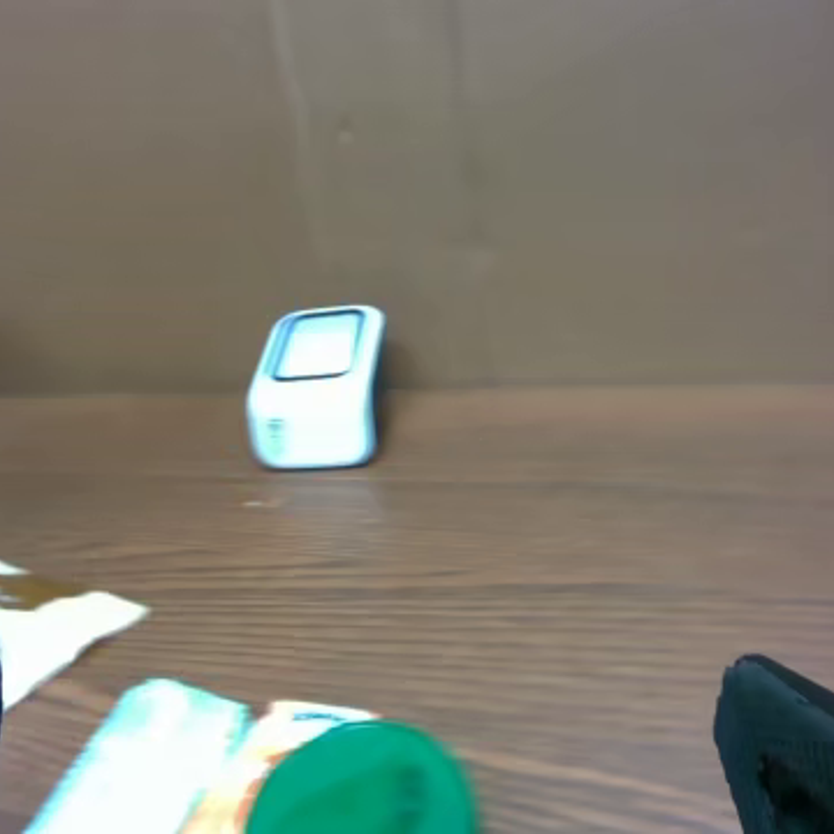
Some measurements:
Question: Is the pale snack bag at x=293, y=721 leftward or rightward of the gripper?
Answer: In the photo, the pale snack bag at x=293, y=721 is found to the left of the gripper.

Question: Guess how far the pale snack bag at x=293, y=721 is from the lens. Report lengths in centimetres.
Answer: The depth of the pale snack bag at x=293, y=721 is 30.8 cm.

